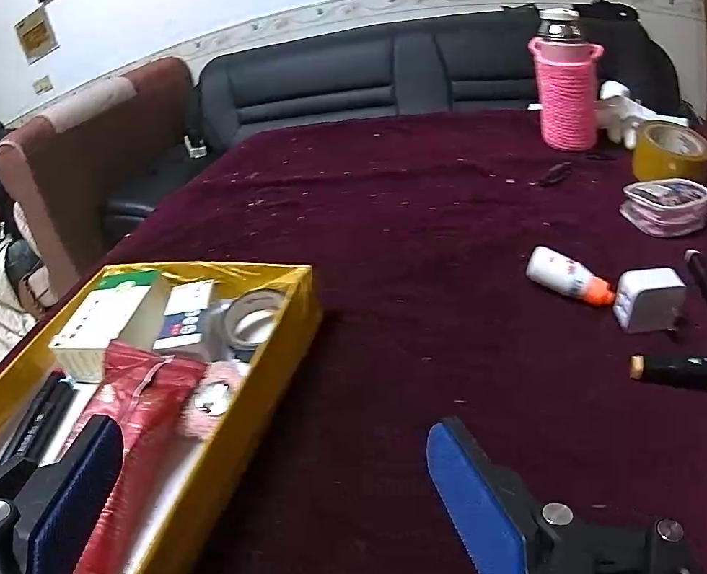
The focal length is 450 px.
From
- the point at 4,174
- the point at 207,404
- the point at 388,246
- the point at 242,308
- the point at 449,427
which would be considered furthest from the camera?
the point at 4,174

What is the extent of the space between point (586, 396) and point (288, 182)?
0.455m

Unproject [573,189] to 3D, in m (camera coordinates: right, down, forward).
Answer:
(0.249, -0.107, 0.442)

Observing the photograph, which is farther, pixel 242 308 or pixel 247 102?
pixel 247 102

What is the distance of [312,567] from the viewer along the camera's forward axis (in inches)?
7.42

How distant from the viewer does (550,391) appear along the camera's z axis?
253 millimetres

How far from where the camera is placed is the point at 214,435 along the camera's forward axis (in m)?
0.213

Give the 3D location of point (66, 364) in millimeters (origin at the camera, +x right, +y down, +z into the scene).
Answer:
(-231, 64, 301)

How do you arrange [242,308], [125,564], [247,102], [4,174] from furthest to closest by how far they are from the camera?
1. [247,102]
2. [4,174]
3. [242,308]
4. [125,564]

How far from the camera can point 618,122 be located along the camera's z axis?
0.508 m

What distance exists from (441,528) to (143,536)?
0.536 ft

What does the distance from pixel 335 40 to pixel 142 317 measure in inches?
57.74

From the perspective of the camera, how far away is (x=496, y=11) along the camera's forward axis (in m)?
1.338

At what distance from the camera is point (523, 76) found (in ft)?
4.271

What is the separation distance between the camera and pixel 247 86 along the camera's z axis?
1545 millimetres

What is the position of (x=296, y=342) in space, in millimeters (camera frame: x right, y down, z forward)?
(-39, 38, 301)

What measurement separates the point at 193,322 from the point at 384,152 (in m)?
0.401

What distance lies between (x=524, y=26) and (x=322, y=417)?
1.537 m

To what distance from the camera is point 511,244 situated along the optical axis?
382 mm

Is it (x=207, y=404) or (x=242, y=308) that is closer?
(x=207, y=404)

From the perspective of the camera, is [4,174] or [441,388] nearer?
[441,388]

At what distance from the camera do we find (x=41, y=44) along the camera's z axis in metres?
1.740

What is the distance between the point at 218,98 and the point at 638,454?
1.752 m
